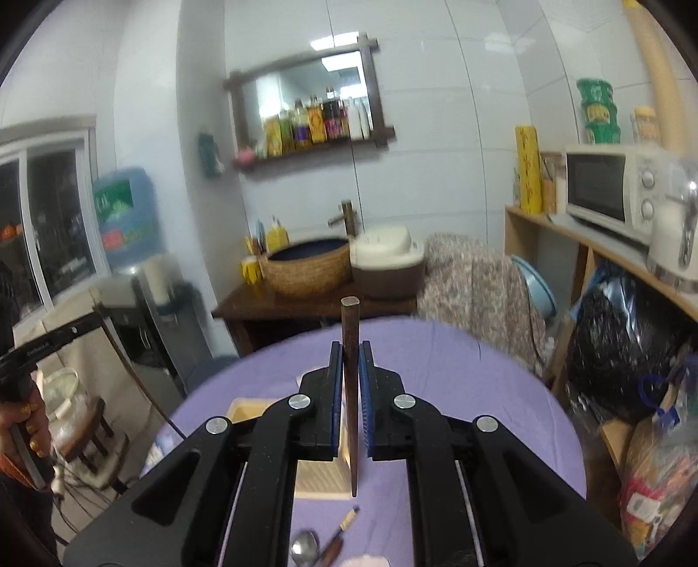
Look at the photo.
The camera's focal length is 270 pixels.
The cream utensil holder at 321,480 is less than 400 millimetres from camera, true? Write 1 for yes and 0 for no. 1
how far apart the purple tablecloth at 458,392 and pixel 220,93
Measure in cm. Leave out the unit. 154.4
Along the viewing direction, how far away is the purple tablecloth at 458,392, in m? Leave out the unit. 0.435
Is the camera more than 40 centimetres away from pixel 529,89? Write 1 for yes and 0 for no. 1
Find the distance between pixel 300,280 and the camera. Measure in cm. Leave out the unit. 91.0
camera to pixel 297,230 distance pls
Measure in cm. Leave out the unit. 129.3
